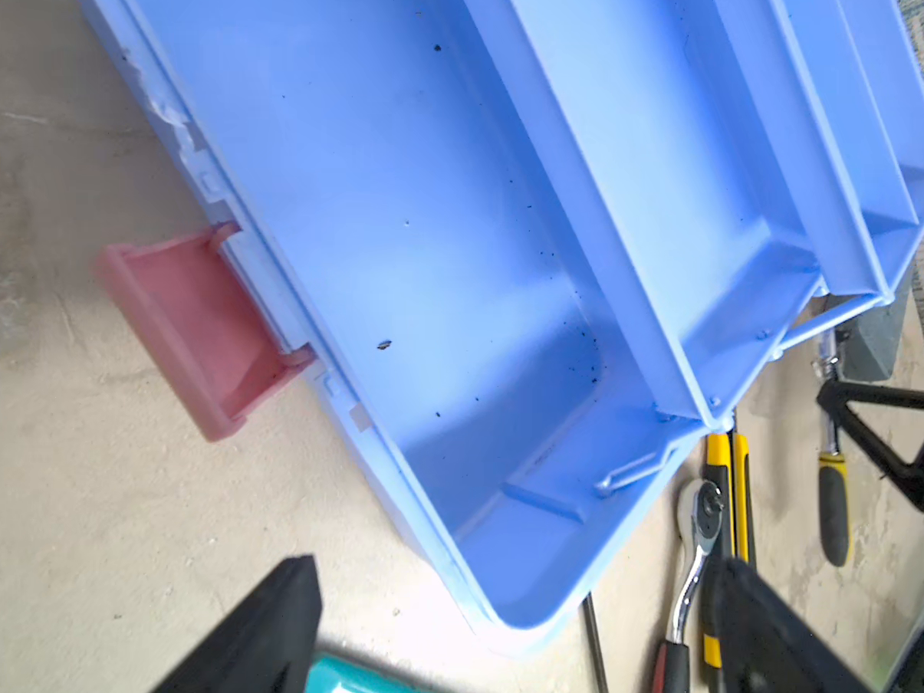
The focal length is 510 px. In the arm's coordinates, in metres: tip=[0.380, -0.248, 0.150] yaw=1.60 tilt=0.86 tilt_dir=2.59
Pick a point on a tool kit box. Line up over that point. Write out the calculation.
Tool kit box: at (534, 103)
Going straight down, the gripper lands at: (326, 497)
Offset right in the image ≈ 0.035 m
Offset up in the image ≈ 0.123 m
Image right, in the arm's axes = (cos(yaw), sin(yaw)) = (cos(1.60), sin(1.60)) = (-0.029, 1.000)
Image up, in the arm's axes = (-sin(yaw), cos(yaw)) = (-1.000, -0.029)
Move = offset right × image right + offset up × image up = 0.035 × (-0.029, 1.000) + 0.123 × (-1.000, -0.029) = (-0.124, 0.031) m
Target = tip + move = (0.380, -0.248) + (-0.124, 0.031) = (0.256, -0.217) m
Distance to move = √((-0.124)² + 0.031²) = 0.128 m
Already lined up (within 0.02 m)? 0.128 ≥ 0.02, so no
